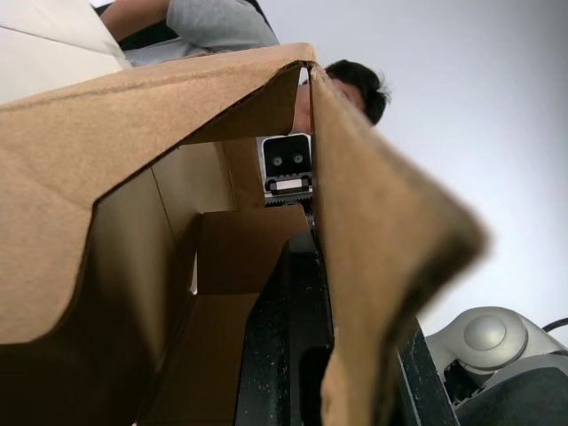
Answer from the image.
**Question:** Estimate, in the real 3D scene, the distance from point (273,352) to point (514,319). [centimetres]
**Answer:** About 31.1 centimetres.

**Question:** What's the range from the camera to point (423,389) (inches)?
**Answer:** Somewhere near 2.3 inches.

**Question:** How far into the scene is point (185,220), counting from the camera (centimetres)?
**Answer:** I'd say 13.1 centimetres.

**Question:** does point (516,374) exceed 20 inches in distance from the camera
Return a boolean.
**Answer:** false

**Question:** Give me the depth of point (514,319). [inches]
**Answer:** Roughly 11.5 inches from the viewpoint.

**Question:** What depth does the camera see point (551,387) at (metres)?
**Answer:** Depth: 0.225 metres.

